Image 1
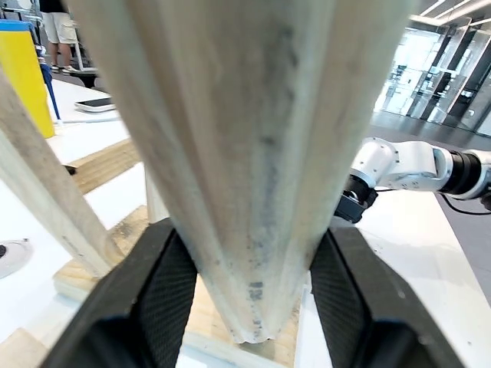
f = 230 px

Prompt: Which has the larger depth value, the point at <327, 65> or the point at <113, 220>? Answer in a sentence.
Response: In this photo, of the point at <327, 65> and the point at <113, 220>, the more distant one is the point at <113, 220>.

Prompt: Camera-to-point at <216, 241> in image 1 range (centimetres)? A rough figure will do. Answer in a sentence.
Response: Along the camera's viewing axis, the point at <216, 241> in image 1 is 7cm out.

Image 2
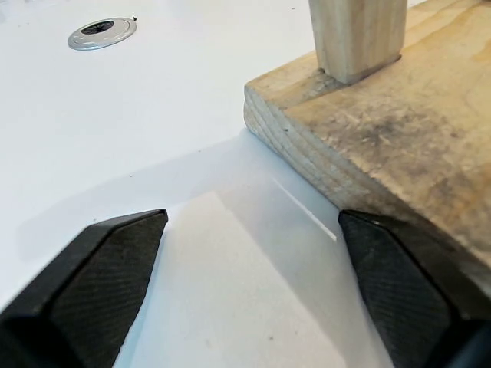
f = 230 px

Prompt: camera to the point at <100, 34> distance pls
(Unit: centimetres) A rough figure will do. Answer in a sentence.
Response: Seen from the camera, the point at <100, 34> lies at a depth of 21cm.

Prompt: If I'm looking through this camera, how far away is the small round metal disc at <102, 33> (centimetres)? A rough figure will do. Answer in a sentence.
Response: In camera coordinates, the small round metal disc at <102, 33> has a depth of 21cm.

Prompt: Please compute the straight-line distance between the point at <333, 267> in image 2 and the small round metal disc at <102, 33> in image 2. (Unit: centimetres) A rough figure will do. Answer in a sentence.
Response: Taking depth into account, the point at <333, 267> in image 2 and the small round metal disc at <102, 33> in image 2 are 27cm apart.

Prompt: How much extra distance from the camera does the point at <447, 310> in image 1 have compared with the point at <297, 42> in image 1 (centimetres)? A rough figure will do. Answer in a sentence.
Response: With the point at <297, 42> in image 1 set to zero depth, the point at <447, 310> in image 1 sits at 26cm.

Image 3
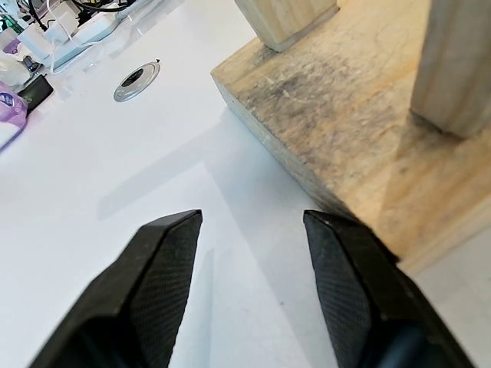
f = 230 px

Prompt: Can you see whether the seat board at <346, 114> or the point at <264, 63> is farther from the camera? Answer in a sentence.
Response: Between the seat board at <346, 114> and the point at <264, 63>, the more distant from the lens is the point at <264, 63>.

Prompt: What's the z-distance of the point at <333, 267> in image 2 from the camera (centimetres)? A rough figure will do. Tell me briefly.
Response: The depth of the point at <333, 267> in image 2 is 9cm.

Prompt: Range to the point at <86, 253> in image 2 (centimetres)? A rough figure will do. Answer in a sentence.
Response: The point at <86, 253> in image 2 has a depth from the camera of 6cm.

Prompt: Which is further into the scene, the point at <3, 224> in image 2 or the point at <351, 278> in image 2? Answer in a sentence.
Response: Comparing the point at <3, 224> in image 2 with the point at <351, 278> in image 2, the object at greater depth is the point at <3, 224> in image 2.

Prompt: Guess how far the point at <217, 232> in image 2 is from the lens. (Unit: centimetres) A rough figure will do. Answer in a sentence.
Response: By my estimate, the point at <217, 232> in image 2 is 10cm from the camera.

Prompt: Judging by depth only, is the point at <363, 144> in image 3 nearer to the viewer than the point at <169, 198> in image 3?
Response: yes

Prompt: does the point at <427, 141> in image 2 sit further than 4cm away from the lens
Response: yes

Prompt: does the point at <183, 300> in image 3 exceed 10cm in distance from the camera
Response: no

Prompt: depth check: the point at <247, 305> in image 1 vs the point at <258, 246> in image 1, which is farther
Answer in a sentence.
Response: Of the point at <247, 305> in image 1 and the point at <258, 246> in image 1, the camera is farther from the point at <247, 305> in image 1.

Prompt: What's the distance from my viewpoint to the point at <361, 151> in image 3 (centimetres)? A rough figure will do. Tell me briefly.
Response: The point at <361, 151> in image 3 sits 8cm from the camera.

